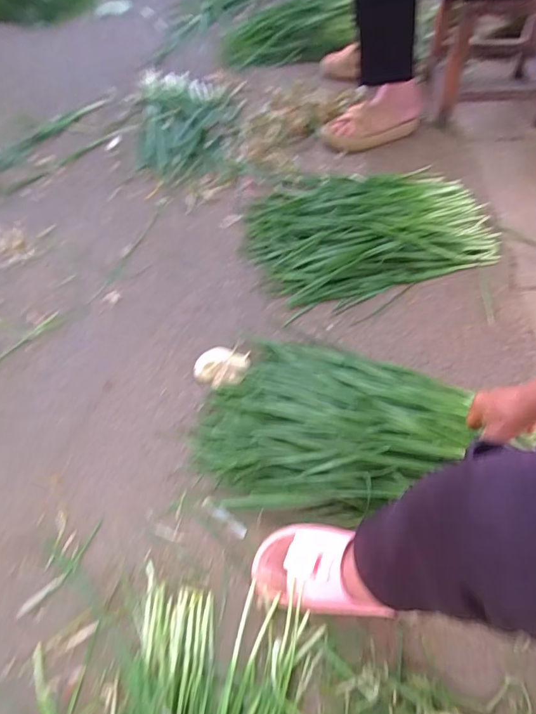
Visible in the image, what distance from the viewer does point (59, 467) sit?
0.716 metres

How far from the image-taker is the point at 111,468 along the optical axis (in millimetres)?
707

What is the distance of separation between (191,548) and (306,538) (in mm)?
164

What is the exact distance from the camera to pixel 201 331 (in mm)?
836

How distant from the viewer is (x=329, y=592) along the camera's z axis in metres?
0.550

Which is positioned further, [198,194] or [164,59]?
[164,59]

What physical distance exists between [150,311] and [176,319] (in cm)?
5.9

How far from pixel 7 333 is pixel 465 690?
91.4cm

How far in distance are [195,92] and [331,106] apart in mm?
428

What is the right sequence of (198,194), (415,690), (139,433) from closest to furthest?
1. (415,690)
2. (139,433)
3. (198,194)

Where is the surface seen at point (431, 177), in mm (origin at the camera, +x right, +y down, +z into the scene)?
(378, -415, 1047)

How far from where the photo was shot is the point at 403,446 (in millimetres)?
606

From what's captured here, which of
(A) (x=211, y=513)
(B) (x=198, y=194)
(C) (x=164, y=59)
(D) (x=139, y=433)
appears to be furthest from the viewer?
(C) (x=164, y=59)

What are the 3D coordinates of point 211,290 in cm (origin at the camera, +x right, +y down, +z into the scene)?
(-11.1, -13.2, 89.2)

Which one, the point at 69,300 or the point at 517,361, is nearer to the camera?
the point at 517,361

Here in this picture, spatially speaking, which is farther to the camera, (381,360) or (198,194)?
(198,194)

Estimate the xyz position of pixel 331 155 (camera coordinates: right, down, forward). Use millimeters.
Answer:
(157, -498, 1121)

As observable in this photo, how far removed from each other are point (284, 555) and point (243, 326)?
40.3 cm

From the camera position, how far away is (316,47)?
54.72 inches

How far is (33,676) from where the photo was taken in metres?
0.558

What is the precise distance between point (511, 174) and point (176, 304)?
83.2 centimetres

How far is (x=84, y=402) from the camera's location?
776 millimetres

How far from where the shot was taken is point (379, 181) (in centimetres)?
102.9
